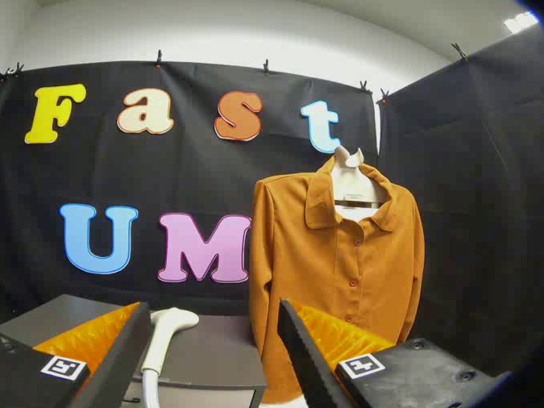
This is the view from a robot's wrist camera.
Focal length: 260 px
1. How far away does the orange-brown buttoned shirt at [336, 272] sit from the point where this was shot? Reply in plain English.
Roughly 51.6 centimetres from the viewpoint.
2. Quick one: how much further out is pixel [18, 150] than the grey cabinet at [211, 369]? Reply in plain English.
About 32.7 centimetres.
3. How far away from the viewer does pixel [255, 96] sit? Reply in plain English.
About 109.5 centimetres.
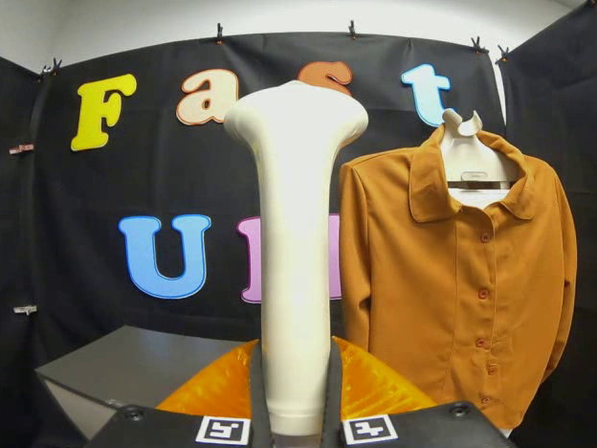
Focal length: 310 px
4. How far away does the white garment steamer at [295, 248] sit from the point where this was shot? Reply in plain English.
Roughly 13.0 centimetres from the viewpoint.
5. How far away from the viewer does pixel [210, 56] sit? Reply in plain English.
About 96.3 centimetres.
